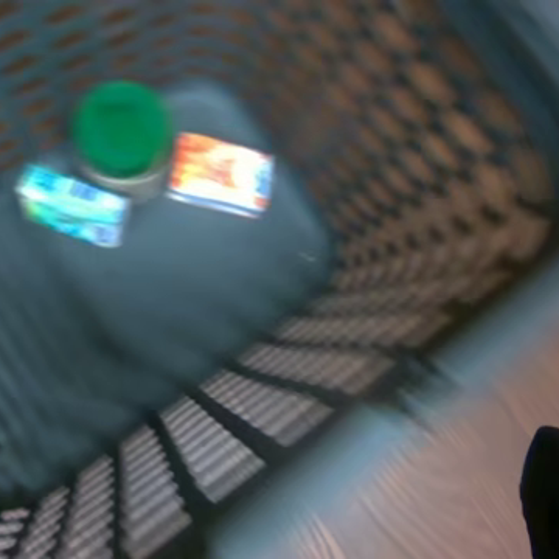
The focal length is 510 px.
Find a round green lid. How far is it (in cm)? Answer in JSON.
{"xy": [120, 117], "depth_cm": 35.4}
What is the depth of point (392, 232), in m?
0.36
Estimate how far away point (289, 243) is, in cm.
44.8
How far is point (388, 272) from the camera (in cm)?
35.5
